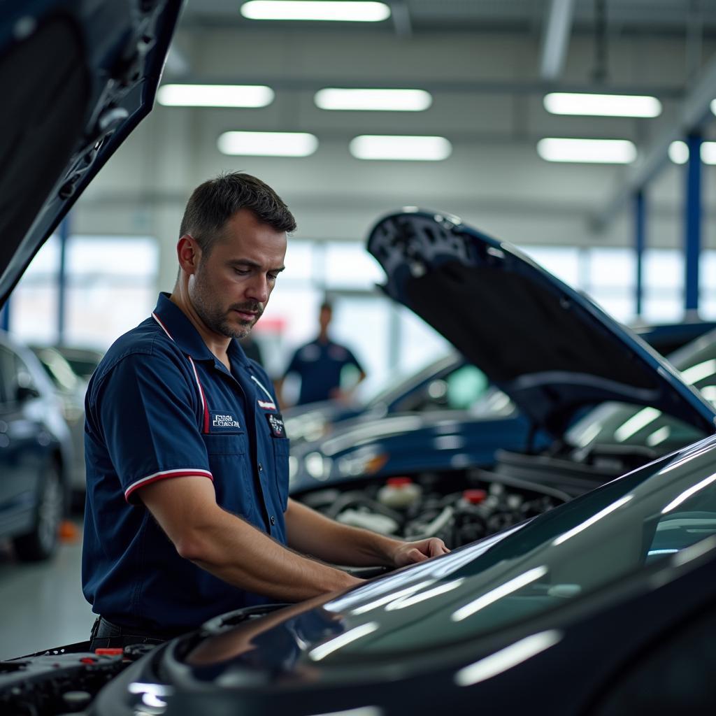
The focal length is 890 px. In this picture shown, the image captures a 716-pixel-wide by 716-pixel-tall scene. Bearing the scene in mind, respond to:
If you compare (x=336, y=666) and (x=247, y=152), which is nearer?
(x=336, y=666)

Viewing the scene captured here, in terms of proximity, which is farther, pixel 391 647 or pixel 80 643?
pixel 80 643

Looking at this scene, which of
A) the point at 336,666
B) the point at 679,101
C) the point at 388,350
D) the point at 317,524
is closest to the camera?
the point at 336,666

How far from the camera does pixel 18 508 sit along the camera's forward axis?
5168mm

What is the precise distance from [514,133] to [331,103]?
13.9 ft

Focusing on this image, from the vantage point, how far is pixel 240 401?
1879mm

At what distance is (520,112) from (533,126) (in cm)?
28

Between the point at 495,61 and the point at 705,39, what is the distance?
9.43 ft

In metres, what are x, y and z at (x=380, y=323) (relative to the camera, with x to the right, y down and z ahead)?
(0.35, -0.55, 14.15)

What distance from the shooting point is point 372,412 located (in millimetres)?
5516

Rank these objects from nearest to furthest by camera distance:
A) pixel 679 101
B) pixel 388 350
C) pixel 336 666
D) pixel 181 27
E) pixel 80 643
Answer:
pixel 336 666 → pixel 80 643 → pixel 679 101 → pixel 181 27 → pixel 388 350

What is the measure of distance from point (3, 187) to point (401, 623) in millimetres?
867

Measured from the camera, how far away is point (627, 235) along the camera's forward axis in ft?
45.1

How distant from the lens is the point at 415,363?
1400cm

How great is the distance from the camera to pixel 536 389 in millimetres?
2994

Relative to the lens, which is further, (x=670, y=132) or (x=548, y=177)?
(x=548, y=177)

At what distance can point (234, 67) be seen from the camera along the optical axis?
41.7 ft

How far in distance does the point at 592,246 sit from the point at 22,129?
1323cm

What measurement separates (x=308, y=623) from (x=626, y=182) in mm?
11419

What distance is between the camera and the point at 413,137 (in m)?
12.7

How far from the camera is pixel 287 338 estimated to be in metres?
13.8

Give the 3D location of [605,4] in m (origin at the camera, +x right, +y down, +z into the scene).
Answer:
(2.97, -4.24, 10.70)

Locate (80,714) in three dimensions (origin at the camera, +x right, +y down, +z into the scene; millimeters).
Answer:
(-380, 487, 1220)
